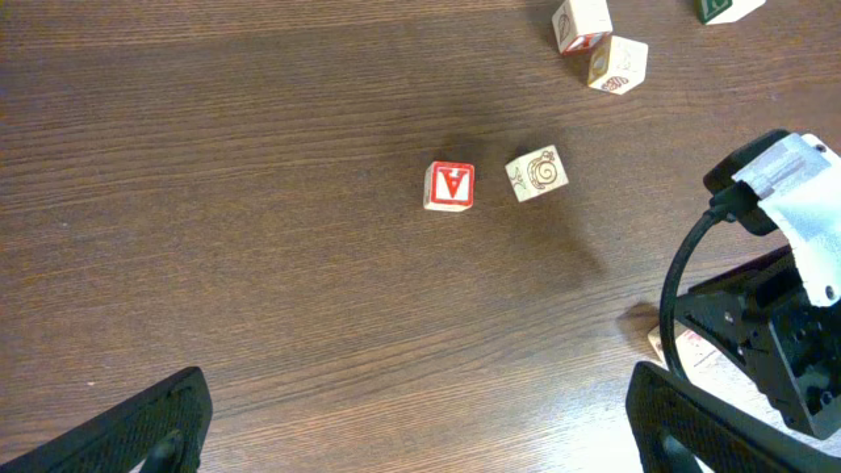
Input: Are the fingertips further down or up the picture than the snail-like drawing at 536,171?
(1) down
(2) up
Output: 1
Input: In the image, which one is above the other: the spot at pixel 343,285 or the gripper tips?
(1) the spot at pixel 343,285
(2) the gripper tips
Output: 1
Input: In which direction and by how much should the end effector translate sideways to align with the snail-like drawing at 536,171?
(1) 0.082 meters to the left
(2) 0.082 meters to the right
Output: 2
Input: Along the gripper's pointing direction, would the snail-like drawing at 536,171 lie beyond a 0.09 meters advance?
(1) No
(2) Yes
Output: 2
